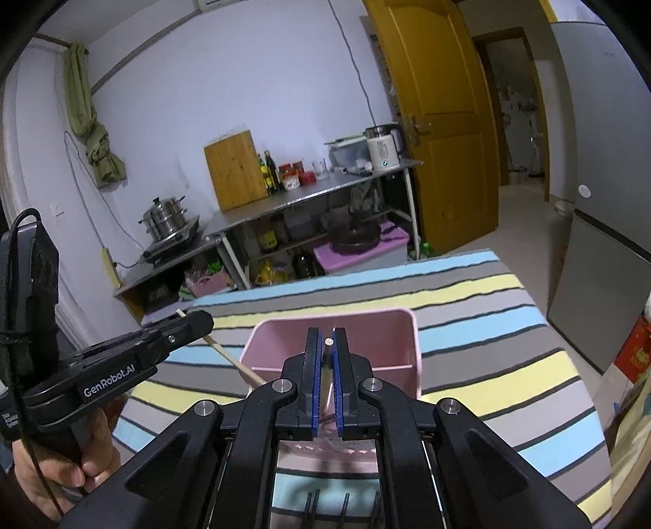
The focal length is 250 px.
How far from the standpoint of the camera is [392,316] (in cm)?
20.6

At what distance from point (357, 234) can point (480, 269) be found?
1002 mm

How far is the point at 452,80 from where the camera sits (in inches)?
42.89

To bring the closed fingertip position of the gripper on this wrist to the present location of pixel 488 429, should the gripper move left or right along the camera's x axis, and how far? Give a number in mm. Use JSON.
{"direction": "right", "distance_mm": 48}

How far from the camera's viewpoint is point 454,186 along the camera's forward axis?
144.1cm

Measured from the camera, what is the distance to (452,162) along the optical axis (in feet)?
4.454

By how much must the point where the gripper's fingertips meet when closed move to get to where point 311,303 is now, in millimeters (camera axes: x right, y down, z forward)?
(-24, 23, 357)

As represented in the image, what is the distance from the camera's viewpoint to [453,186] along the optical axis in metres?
1.440

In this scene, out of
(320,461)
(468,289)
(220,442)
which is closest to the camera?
(220,442)

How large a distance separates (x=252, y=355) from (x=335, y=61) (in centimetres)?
177.1

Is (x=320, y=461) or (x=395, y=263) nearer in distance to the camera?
(x=320, y=461)

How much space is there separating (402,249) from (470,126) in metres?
1.026

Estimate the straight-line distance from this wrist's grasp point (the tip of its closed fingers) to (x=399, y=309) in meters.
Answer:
0.096

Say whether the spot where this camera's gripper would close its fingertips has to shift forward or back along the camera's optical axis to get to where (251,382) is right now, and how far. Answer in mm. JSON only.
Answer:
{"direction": "forward", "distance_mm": 75}

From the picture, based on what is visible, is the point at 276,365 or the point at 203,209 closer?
the point at 276,365

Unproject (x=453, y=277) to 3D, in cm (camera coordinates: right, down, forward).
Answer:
(24.3, 0.8, 42.7)

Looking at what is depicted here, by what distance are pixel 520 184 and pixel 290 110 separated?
3.046 meters

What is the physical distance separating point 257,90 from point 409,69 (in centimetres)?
92.8

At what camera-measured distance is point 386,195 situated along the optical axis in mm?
1623

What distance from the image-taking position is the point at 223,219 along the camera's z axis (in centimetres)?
127.4

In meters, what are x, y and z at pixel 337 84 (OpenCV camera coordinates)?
(0.092, -1.228, 1.287)

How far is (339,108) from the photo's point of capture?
137.3 centimetres

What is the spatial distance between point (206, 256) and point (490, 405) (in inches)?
50.79

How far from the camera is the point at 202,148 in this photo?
128.7cm

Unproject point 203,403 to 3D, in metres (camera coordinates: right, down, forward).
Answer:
(-0.039, 0.042, 0.066)

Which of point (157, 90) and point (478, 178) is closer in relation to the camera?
point (157, 90)

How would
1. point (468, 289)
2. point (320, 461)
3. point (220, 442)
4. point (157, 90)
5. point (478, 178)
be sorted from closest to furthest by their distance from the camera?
point (220, 442) < point (320, 461) < point (468, 289) < point (157, 90) < point (478, 178)
